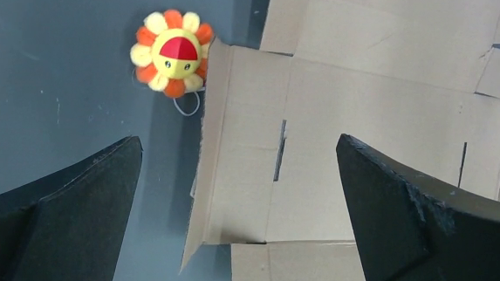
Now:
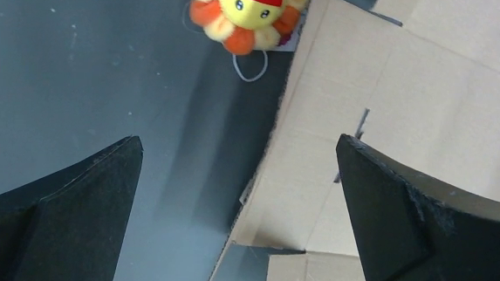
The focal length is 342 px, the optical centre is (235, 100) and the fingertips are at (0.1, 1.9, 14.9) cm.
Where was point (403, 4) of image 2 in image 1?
[289, 41]
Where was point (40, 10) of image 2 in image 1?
[32, 92]
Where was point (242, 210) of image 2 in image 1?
[194, 212]
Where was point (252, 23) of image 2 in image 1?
[180, 75]
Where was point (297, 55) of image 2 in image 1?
[219, 90]
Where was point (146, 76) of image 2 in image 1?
[113, 125]
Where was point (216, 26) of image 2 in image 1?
[156, 81]
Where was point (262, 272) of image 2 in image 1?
[228, 259]
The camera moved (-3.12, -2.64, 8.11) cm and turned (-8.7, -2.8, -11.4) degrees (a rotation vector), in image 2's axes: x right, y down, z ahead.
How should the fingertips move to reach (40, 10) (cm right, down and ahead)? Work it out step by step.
Match in image 1: (32, 92)
Lens distortion: small
Without the rotation = (32, 92) rotated by (8.7, 2.8, 11.4) degrees = (60, 2)
Disparity in x = 60 - 40 = 20 px
Pixels from centre = 60 - 235 = -175 px
Depth = (focal length * move right - pixels from centre * move ahead) / disparity = (342 * (-3.12) - (-175) * 8.11) / 20 = (-1067.04 - (-1419.25)) / 20 = 352.21 / 20 = 17.6 cm
Right of the camera ~ -10.2 cm
Down from the camera ~ -4.7 cm
Offset = (right, down, depth) - fingertips = (-10.2, -4.7, 17.6) - (0.1, 1.9, 14.9) = (-10.3, -6.6, 2.7) cm
Between the fingers? no
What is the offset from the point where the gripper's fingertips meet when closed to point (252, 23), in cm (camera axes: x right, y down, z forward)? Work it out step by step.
Match in image 1: (180, 75)
Lens distortion: small
Without the rotation = (180, 75) rotated by (8.7, 2.8, 11.4) degrees = (207, 13)
Disparity in x = 207 - 252 = -45 px
Pixels from centre = 207 - 235 = -28 px
Depth = (focal length * move right - pixels from centre * move ahead) / disparity = (342 * (-3.12) - (-28) * 8.11) / (-45) = (-1067.04 - (-227.08)) / (-45) = -839.96 / (-45) = 18.7 cm
Right of the camera = (x - centre x) * depth / focal length = (252 - 235) * 18.7 / 342 = 0.9 cm
Down from the camera = (y - centre y) * depth / focal length = (23 - 100) * 18.7 / 342 = -4.2 cm
Offset = (right, down, depth) - fingertips = (0.9, -4.2, 18.7) - (0.1, 1.9, 14.9) = (0.8, -6.1, 3.8) cm
Between the fingers? no
